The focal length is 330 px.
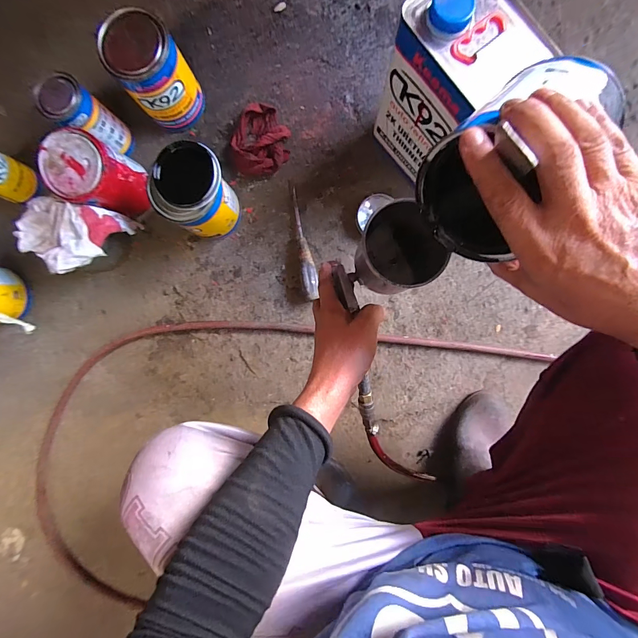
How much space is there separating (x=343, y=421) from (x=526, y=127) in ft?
1.787

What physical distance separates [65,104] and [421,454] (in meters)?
0.822

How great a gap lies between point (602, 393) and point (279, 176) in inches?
21.99

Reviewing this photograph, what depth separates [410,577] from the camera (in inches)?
10.61

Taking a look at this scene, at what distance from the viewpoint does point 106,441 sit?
2.216ft

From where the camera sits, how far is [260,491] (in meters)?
0.268

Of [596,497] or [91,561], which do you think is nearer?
[596,497]

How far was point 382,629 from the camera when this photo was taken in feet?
0.739

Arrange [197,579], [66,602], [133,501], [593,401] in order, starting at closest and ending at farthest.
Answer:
1. [197,579]
2. [133,501]
3. [593,401]
4. [66,602]

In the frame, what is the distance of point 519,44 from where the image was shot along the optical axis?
1.151 feet

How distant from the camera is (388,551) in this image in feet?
1.100

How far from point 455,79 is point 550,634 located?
1.530ft

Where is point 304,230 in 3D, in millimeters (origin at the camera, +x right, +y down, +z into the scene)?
(-26, -161, 609)

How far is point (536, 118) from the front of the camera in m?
0.187

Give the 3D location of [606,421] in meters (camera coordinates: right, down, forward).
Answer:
(0.285, 0.102, 0.332)

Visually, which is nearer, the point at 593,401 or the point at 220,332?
the point at 593,401

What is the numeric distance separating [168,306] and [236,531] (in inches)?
18.95

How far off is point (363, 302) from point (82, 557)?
0.738 m

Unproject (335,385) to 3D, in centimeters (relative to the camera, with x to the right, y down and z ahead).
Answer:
(1.5, 6.0, 30.3)

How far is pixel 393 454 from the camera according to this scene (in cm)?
63.4

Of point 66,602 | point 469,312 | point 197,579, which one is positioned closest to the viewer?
point 197,579

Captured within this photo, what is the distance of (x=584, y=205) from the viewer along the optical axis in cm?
18.8
